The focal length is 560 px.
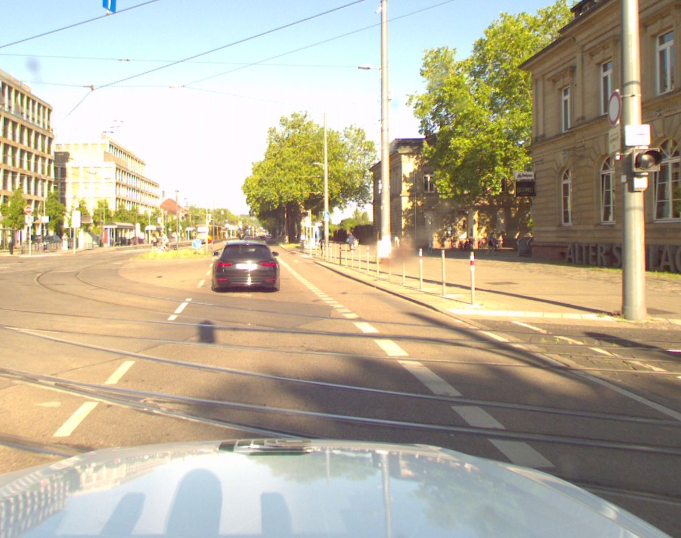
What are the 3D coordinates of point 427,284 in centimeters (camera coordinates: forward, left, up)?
(1761, -244, -40)

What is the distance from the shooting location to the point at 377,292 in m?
16.0

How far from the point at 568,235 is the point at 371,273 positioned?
10.9 m

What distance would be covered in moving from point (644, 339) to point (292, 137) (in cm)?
7045

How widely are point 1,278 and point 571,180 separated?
2533 cm

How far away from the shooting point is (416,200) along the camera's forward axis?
58254 millimetres

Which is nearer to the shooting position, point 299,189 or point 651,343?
point 651,343

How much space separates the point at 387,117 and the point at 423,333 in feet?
72.5

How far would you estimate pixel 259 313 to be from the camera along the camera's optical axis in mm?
10663

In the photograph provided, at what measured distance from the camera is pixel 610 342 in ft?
28.0

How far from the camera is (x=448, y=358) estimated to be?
722cm

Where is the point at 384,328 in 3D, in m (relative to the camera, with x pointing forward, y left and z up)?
(9.23, -0.60, -0.91)

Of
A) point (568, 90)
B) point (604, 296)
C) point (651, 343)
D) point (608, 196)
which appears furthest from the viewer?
point (568, 90)

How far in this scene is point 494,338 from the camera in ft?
28.2

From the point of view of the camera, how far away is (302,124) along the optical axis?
76.5m

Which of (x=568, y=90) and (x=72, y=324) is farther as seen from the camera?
(x=568, y=90)

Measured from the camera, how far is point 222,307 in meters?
11.8

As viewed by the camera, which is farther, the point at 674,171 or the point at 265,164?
the point at 265,164

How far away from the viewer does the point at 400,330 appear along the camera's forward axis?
29.9 feet

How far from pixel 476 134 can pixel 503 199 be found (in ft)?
37.5

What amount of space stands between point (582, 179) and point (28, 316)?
23.0 meters

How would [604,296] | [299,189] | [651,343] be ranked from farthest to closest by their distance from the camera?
[299,189] → [604,296] → [651,343]

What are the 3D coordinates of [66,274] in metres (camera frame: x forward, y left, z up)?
(21.80, 11.31, -0.25)
